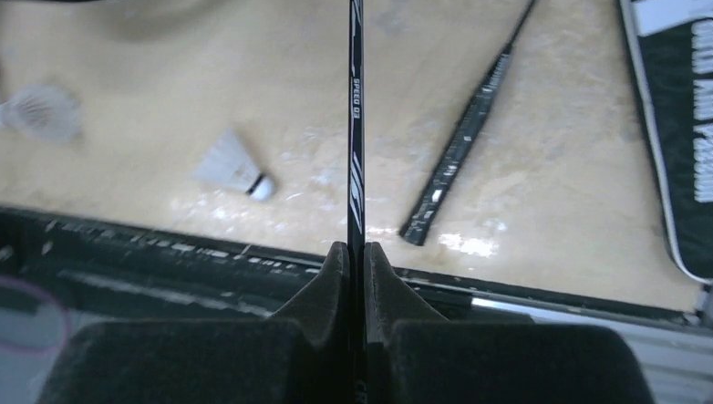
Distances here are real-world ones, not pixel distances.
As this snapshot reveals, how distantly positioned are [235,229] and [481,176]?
273 millimetres

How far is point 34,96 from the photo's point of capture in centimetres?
44.7

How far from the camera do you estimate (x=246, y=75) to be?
0.411 m

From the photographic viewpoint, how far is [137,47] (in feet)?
1.380

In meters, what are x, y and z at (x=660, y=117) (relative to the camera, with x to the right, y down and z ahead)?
(0.269, -0.075, 0.343)

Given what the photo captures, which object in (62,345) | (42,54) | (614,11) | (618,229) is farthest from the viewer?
(62,345)

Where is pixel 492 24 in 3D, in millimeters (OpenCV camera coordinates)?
(128, -167, 370)

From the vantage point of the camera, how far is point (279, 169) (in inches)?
16.79

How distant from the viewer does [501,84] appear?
0.378 metres

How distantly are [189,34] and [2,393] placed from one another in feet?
1.783

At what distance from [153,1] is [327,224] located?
0.959 feet

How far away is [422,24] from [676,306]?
387 millimetres

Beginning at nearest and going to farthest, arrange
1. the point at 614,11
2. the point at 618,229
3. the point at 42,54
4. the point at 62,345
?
the point at 614,11 → the point at 618,229 → the point at 42,54 → the point at 62,345

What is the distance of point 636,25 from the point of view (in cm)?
33.2

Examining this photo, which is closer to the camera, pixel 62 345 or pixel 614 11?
pixel 614 11

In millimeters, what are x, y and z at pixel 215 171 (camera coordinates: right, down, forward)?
(-144, -31, 407)

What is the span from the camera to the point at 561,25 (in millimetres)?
362

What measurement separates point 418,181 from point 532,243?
0.134m

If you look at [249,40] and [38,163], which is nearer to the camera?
[249,40]

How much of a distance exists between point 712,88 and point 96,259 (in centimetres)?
65.1

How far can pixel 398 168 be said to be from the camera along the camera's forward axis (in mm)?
409

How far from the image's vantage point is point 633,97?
0.364 m

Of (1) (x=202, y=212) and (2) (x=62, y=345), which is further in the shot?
(2) (x=62, y=345)
